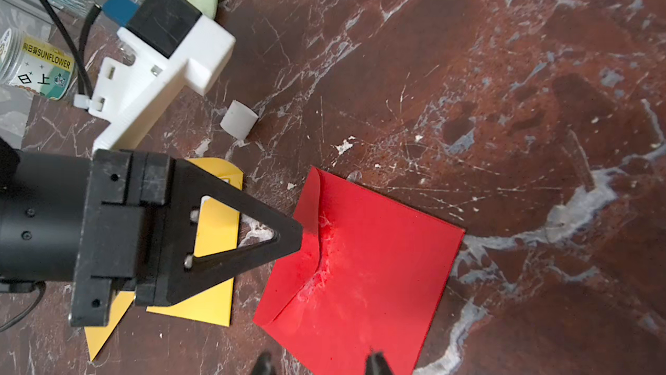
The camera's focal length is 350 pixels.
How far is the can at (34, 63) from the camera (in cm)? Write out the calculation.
Actual size ≈ 7.7 cm
Edge pixels: (26, 90), (42, 41)
Apparent size = √((42 − 26)² + (90 − 41)²) = 52 px
Depth = focal length × actual size ÷ apparent size = 350 × 7.7 ÷ 52 = 51.8 cm
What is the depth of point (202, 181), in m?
0.177
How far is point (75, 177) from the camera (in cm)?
16.4
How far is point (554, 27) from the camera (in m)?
0.187
